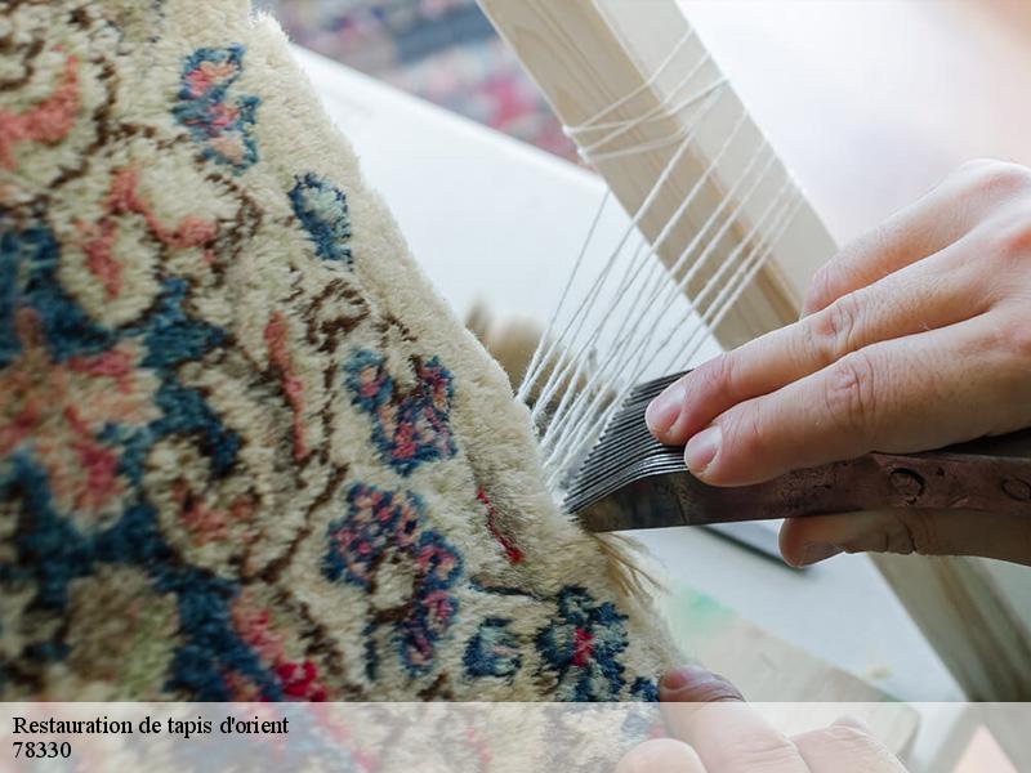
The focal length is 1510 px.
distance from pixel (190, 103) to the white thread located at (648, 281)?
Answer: 15.0 cm
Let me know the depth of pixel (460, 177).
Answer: 49.3 cm
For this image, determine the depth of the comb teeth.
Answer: 32.3 cm
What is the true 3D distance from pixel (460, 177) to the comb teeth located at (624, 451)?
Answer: 19.3 cm
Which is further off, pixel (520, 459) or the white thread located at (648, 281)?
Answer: The white thread located at (648, 281)
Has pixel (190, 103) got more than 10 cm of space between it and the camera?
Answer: Yes
